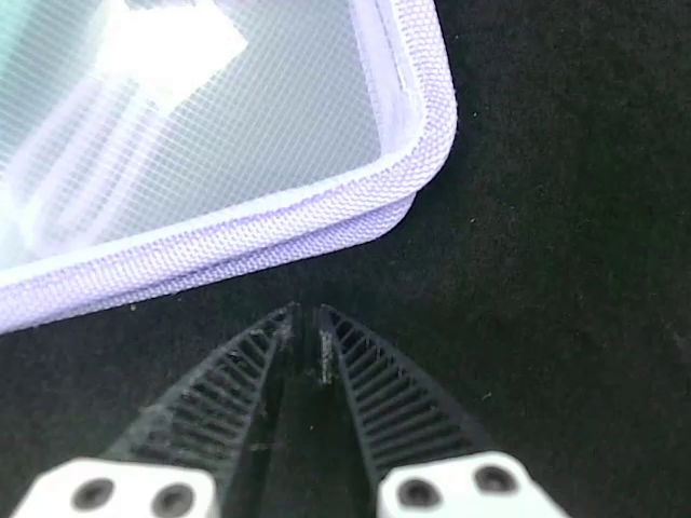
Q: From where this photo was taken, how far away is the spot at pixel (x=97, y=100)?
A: 147 mm
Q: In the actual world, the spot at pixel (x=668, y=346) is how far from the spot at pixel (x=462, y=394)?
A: 70 mm
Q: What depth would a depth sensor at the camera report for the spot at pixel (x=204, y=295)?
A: 151 mm
